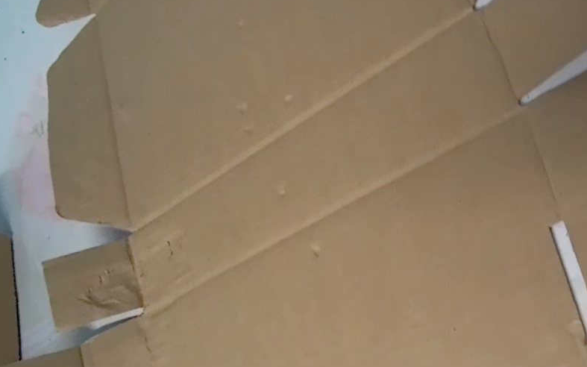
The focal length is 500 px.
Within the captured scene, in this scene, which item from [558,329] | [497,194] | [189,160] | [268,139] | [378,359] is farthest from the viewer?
[189,160]

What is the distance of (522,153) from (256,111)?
167 millimetres

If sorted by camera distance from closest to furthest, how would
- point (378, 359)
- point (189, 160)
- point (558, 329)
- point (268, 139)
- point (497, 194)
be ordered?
1. point (558, 329)
2. point (497, 194)
3. point (378, 359)
4. point (268, 139)
5. point (189, 160)

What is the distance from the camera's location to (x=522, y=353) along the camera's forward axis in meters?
0.192

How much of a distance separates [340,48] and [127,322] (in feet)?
0.773

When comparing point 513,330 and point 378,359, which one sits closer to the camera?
point 513,330

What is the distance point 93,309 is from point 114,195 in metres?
0.075

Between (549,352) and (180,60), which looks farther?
(180,60)

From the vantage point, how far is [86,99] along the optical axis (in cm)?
45.3

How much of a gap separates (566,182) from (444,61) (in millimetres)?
80

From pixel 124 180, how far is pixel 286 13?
0.564ft

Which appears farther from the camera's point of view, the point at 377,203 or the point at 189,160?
the point at 189,160

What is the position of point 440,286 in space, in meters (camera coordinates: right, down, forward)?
(0.066, 0.045, 0.222)

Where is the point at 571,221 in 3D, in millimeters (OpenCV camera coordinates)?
(110, 14, 182)

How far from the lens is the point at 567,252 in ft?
0.597

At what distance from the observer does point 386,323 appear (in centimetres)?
24.2

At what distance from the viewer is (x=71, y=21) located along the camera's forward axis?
47.8 cm

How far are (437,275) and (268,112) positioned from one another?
139 millimetres

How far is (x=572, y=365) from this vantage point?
0.176 m

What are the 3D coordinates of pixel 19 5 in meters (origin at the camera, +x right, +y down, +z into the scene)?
(-0.210, -0.136, 0.539)

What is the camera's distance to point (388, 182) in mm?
249

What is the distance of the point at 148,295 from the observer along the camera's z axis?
38.3cm

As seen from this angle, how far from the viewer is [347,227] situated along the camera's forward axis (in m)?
0.264
